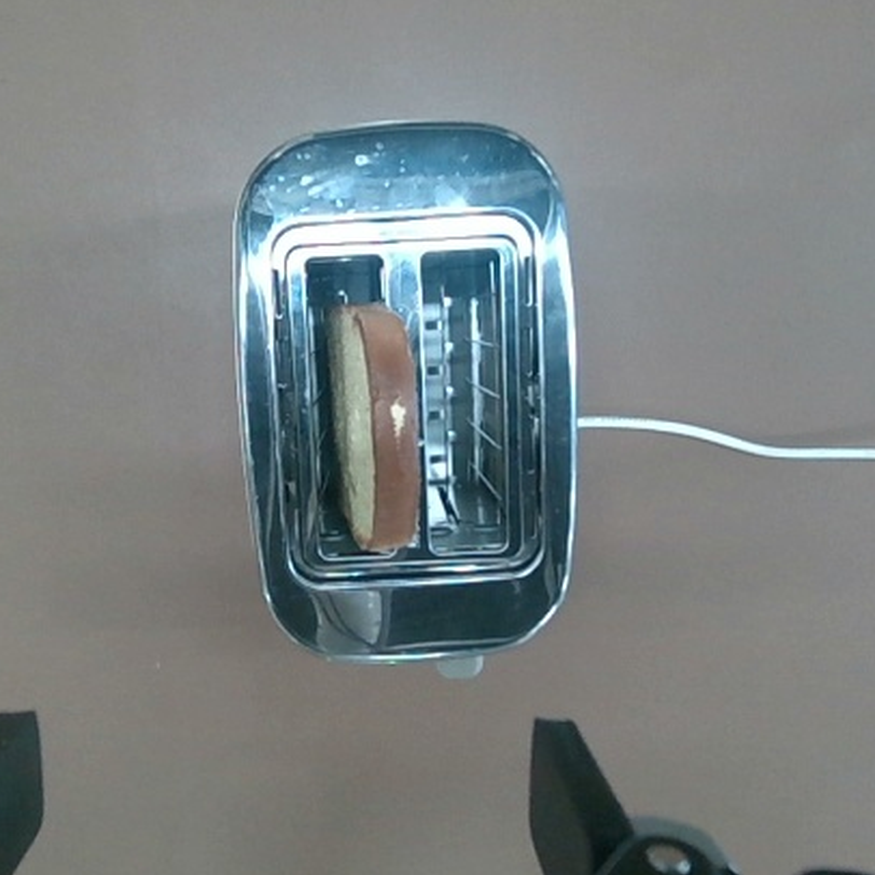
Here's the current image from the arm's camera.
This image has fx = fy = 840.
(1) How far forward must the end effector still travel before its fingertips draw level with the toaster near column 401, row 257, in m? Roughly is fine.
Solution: 0.22
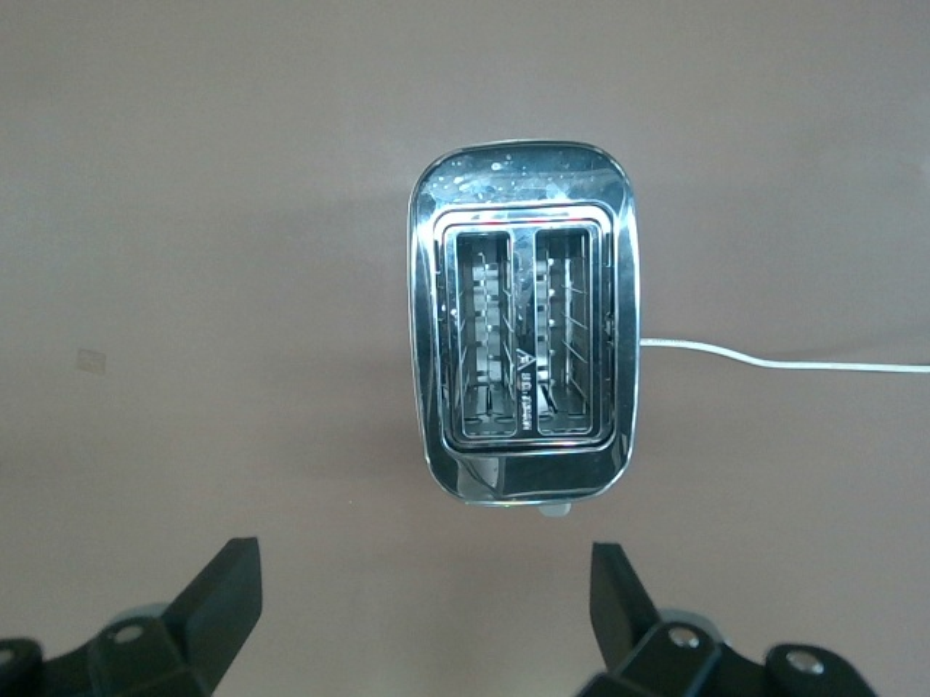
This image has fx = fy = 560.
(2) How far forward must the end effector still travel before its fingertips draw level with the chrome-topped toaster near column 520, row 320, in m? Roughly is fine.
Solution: 0.22
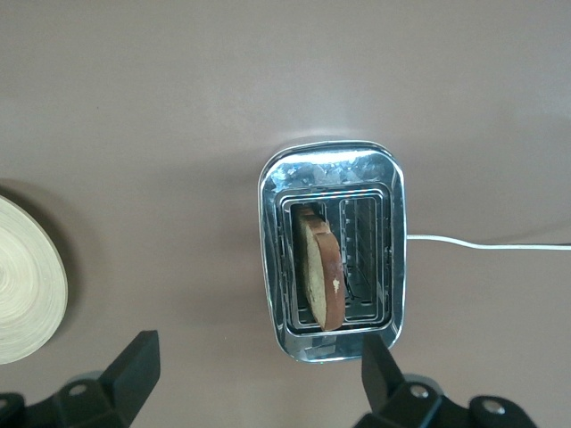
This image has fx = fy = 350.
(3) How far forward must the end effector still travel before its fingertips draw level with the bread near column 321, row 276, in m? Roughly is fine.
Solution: 0.16
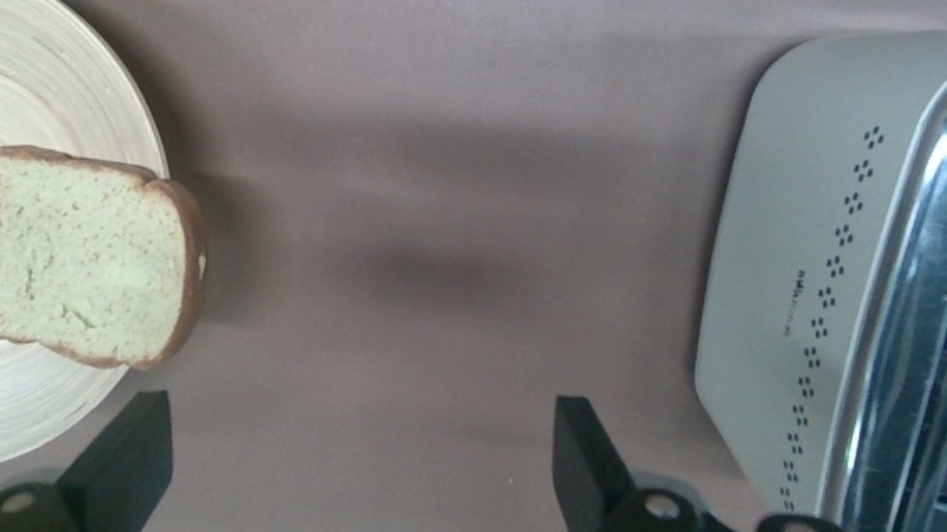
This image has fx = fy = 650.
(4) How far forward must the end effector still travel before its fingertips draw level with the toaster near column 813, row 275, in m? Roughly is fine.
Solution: 0.11
